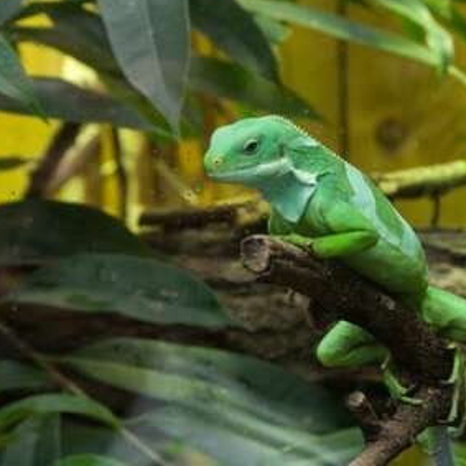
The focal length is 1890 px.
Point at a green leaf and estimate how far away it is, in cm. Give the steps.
Location: (211, 381)
Edges: (63, 358), (343, 410)
Span in the image = √((343 − 63)² + (410 − 358)²) = 285 px
Real span ≈ 13.6 cm
Distance = focal length × real span / span in the image = 1890 × 13.6 / 285 = 90.2 cm
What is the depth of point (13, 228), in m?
1.00
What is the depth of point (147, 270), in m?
0.95
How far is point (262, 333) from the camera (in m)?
0.98
